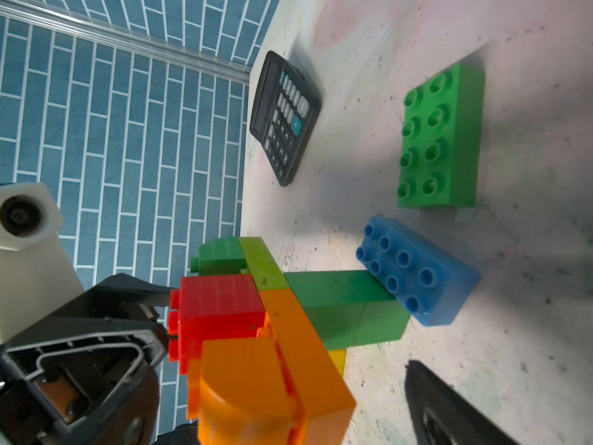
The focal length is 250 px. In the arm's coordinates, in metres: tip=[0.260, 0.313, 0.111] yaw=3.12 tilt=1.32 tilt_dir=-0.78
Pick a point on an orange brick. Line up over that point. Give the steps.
Orange brick: at (262, 385)
Going straight down, the gripper lands at: (280, 373)
Error right in the image ≈ 0.010 m, after correcting for the viewing angle (in raw pixels, the point is left of the landing spot)
Error up in the image ≈ -0.002 m
Image right, in the arm's axes = (cos(yaw), sin(yaw)) = (cos(3.12), sin(3.12)) = (-1.000, 0.022)
Image up, in the arm's axes = (-sin(yaw), cos(yaw)) = (-0.022, -1.000)
Move = error right × image right + error up × image up = 0.010 × (-1.000, 0.022) + (-0.002) × (-0.022, -1.000) = (-0.010, 0.002) m
Goal = tip + move = (0.260, 0.313) + (-0.010, 0.002) = (0.250, 0.315) m
Distance to move = √((-0.010)² + 0.002²) = 0.010 m
Lined up before moving (within 0.02 m)? 0.010 < 0.02, so yes
